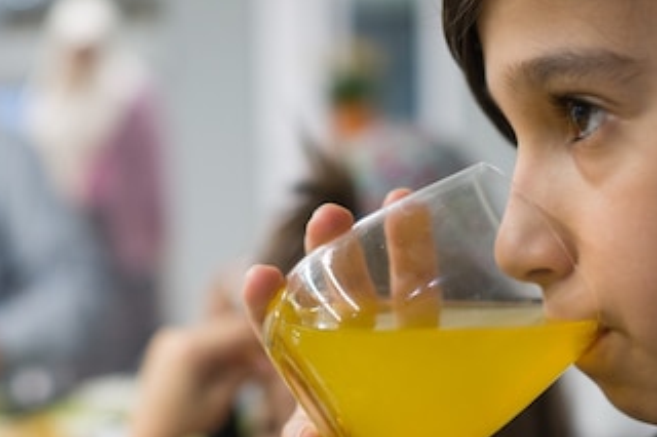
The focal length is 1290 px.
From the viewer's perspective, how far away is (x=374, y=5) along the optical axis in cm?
593

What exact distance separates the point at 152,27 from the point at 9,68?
0.40m

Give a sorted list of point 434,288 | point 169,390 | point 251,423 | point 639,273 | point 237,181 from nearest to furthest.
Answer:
1. point 639,273
2. point 434,288
3. point 169,390
4. point 251,423
5. point 237,181

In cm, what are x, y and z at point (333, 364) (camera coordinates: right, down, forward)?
(0, 8, 73)

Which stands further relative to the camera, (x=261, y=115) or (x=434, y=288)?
(x=261, y=115)

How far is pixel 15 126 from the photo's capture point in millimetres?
3248

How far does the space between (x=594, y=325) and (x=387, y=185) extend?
106 cm

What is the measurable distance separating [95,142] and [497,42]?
106 inches

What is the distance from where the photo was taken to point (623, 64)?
0.63 metres

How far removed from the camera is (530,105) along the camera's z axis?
2.26 feet

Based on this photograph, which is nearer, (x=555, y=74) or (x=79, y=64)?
(x=555, y=74)

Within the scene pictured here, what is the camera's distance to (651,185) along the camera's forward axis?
633 mm

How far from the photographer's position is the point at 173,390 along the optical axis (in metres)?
1.45

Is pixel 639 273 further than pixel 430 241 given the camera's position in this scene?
No

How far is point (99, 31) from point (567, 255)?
2859mm

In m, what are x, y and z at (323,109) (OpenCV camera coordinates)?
(-0.02, -0.51, 6.08)

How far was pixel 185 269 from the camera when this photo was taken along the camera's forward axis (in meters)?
3.13

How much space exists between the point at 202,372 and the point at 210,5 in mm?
1648

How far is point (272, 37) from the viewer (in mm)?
6494

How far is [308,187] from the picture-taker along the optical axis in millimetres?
1436

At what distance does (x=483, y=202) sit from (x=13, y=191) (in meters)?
2.43

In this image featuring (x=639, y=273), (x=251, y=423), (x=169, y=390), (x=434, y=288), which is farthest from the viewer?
(x=251, y=423)

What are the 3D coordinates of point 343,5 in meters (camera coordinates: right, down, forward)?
(0.07, -1.01, 6.16)
